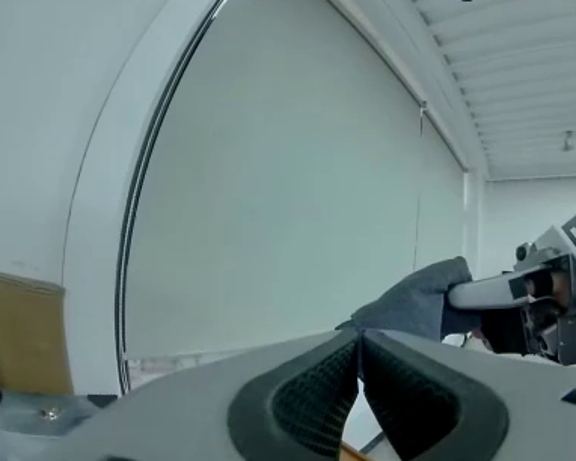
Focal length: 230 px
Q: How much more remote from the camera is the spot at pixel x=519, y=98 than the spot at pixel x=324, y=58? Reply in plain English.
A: The spot at pixel x=519, y=98 sits 0.37 metres further back.
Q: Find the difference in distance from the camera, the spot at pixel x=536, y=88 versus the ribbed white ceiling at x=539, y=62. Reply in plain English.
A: The spot at pixel x=536, y=88 is 0.26 metres farther back.
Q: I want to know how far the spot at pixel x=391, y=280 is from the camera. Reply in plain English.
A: Around 1.40 metres.
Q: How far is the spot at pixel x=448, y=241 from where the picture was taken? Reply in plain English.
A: 2.21 metres from the camera.
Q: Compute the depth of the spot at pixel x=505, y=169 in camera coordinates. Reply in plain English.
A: Looks like 2.77 metres.
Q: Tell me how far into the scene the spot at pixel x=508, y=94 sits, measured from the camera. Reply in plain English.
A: 1.43 metres, roughly.
